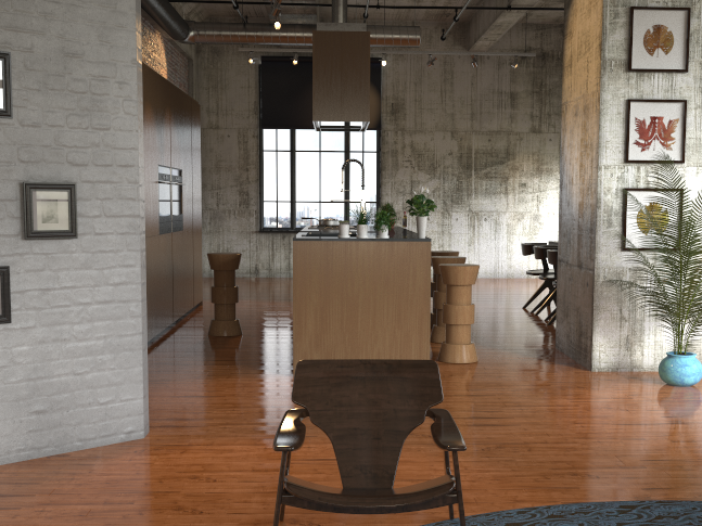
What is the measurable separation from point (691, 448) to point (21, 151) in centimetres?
459

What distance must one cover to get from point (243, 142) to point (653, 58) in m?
12.2

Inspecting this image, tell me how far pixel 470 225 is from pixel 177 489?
15.3 meters

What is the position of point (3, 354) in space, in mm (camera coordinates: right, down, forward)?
(-2063, 545, 5796)

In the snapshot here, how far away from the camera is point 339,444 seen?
4616 millimetres

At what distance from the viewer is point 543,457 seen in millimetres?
5953

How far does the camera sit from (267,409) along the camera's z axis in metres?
7.35

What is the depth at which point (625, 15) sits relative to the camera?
28.9 ft

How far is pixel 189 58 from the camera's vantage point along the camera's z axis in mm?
19132

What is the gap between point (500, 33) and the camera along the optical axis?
17632 millimetres

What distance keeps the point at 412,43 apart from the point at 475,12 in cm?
305

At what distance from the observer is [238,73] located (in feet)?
65.0

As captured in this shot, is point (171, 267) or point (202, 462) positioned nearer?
point (202, 462)

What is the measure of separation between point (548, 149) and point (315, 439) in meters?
14.7

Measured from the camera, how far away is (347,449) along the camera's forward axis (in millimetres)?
4604

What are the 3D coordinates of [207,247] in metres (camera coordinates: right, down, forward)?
(-2.95, -0.31, 20.02)

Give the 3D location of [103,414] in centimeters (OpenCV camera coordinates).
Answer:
(-160, 98, 625)

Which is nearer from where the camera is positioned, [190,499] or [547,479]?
[190,499]

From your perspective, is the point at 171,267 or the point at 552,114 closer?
the point at 171,267

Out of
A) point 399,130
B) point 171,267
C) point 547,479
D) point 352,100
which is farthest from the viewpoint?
point 399,130

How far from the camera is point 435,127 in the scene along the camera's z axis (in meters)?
19.9

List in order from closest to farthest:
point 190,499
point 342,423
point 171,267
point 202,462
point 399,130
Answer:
point 342,423, point 190,499, point 202,462, point 171,267, point 399,130

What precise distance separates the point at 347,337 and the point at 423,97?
12011 millimetres
